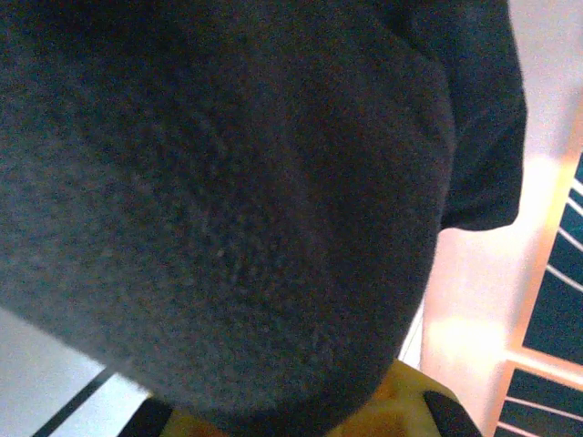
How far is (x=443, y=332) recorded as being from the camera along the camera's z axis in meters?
0.480

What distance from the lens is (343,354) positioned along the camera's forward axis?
6.9 cm

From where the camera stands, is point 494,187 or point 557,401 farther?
point 557,401

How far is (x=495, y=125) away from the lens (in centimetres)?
18.9

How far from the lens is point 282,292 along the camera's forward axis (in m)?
0.063

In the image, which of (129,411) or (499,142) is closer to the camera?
(129,411)

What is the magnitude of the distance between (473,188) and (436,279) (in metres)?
0.253

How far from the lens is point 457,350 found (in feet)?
1.597

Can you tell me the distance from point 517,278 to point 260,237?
0.410 metres

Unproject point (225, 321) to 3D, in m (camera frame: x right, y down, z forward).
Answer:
(-0.010, 0.016, 0.057)

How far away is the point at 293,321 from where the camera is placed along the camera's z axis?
0.063m

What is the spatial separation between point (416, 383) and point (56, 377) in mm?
80

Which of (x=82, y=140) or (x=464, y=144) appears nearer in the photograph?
(x=82, y=140)

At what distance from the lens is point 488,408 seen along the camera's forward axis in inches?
20.61

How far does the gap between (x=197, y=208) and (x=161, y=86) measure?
20 mm

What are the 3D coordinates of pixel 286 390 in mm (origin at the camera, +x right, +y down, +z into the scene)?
(-1, 30, 63)

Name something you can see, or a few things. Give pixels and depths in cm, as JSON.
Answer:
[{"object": "dark cloth", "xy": [228, 182], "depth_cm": 6.0}]

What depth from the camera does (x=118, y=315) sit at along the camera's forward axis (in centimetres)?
5.3
